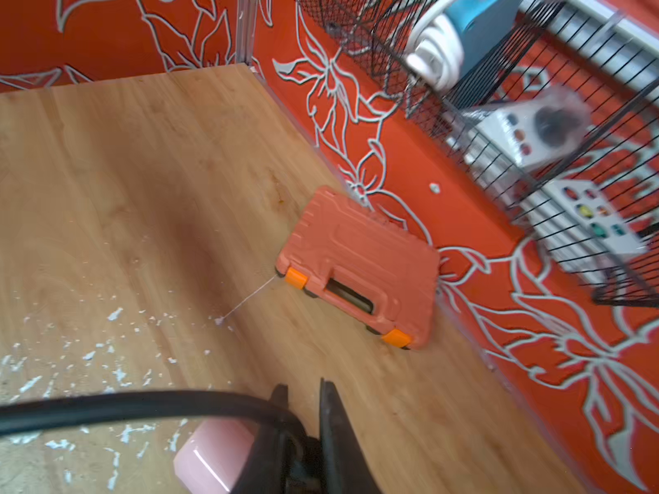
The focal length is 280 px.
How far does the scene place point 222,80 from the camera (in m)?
0.673

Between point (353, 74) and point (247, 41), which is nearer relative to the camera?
point (353, 74)

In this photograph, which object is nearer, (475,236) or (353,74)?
(475,236)

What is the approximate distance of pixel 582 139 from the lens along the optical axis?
30.9cm

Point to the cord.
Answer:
(89,406)

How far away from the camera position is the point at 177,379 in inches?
13.94

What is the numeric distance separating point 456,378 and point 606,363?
0.640ft

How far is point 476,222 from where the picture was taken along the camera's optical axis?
1.591ft

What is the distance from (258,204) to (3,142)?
1.438 feet

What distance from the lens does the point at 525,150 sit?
276 millimetres

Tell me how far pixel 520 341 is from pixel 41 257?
2.520ft

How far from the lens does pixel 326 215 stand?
1.639 ft

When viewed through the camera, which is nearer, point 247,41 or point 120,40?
point 120,40

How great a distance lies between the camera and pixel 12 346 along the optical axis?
30.9 centimetres

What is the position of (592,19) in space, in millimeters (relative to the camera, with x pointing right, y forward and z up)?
(273, 311, 222)

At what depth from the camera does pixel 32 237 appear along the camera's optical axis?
0.369m

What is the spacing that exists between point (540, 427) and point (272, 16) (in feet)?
3.086

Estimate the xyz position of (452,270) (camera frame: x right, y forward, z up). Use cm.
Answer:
(23.0, 55.3, -4.0)
